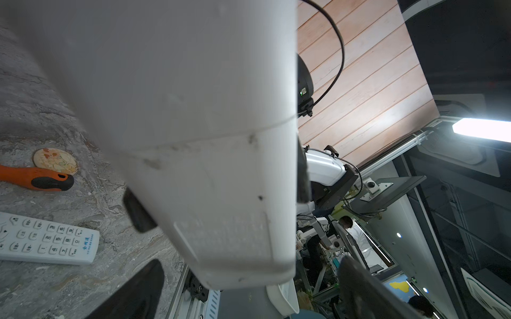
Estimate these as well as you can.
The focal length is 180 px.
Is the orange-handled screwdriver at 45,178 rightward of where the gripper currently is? no
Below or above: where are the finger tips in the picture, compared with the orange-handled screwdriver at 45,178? below
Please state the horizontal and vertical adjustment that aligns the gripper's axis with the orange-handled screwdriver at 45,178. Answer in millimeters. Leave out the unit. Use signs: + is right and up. (-307, -51)
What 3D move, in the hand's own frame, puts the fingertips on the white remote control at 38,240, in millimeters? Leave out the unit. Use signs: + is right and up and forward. (-274, -99, 108)
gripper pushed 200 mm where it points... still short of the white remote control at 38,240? no
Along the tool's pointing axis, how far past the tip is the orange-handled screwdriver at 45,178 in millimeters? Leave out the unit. 175
